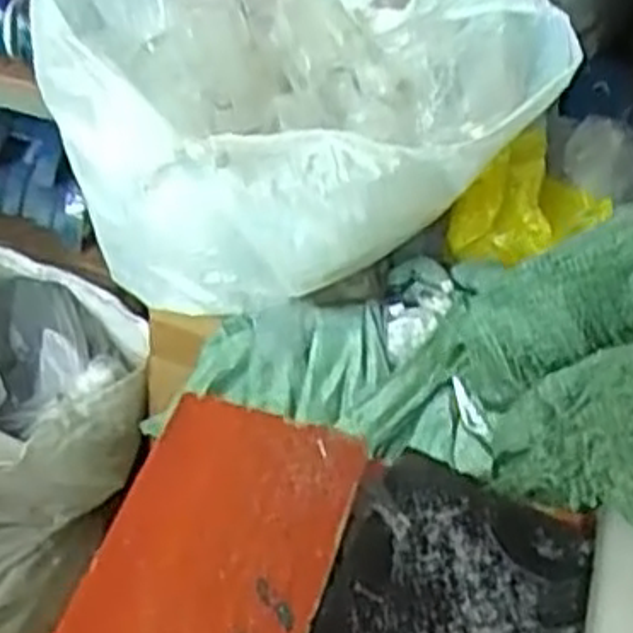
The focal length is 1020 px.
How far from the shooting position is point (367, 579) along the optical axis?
1.628ft

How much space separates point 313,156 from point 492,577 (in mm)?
650

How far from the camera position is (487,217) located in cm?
140.5

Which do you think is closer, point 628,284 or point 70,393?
point 628,284

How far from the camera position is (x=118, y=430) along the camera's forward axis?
141.1 cm

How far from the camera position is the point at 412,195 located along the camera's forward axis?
1.119 m

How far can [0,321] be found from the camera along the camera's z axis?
1.482 metres

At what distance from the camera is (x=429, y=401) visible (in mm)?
1273

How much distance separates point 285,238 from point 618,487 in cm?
68.8

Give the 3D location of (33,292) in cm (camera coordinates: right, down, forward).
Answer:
(-40.0, -3.2, 147.4)

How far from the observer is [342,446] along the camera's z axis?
22.41 inches

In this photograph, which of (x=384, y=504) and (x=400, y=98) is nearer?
(x=384, y=504)

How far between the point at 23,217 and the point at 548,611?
1.190 metres

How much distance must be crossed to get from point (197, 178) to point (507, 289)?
44.5 cm

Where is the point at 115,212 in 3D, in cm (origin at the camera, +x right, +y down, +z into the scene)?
(-21.7, -11.1, 113.0)

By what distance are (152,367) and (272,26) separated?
1.559 ft

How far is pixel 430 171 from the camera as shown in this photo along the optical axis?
1111mm

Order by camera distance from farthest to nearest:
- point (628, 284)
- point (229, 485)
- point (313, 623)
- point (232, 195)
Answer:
1. point (232, 195)
2. point (628, 284)
3. point (229, 485)
4. point (313, 623)

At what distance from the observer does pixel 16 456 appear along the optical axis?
51.85 inches

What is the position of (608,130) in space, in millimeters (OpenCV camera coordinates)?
(451, -285, 1594)

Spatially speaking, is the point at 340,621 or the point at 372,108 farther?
the point at 372,108

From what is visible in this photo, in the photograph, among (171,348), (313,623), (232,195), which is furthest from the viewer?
(171,348)

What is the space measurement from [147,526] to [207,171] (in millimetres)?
566
